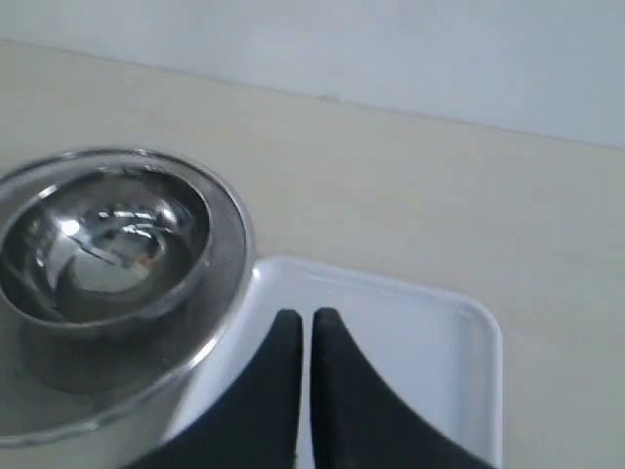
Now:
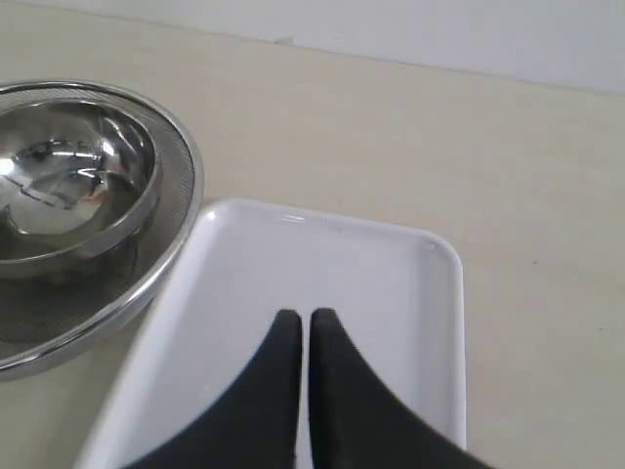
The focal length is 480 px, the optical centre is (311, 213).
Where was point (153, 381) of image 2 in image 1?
hidden
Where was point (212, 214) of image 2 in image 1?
[257, 271]
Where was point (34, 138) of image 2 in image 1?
[99, 200]
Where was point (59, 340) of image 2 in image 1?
[122, 408]
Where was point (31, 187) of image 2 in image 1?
[94, 245]
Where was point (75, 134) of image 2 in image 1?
[136, 197]
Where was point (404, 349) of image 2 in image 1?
[443, 420]
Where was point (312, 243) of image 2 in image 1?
[353, 304]
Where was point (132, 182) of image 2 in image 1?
[186, 244]
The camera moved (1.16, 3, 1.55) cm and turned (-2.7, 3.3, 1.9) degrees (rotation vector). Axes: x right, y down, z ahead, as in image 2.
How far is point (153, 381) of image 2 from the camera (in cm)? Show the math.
In image 1: hidden, so can't triangulate
Depth ≈ 29.3 cm
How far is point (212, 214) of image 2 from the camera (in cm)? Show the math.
In image 1: (257, 271)
Lens distortion: small
Corrected for the turn = (257, 271) rotated by (2.7, -3.3, -1.9) degrees = (231, 251)
Parallax in y = 251 - 214 = 37 px
Pixels from centre = 251 - 213 = 38 px
Depth = (focal length × move down - pixels from centre × move ahead) / parallax = (480 × 3 - 38 × 1.55) / 37 = (1440 - 58.9) / 37 = 1381.1 / 37 = 37.3 cm
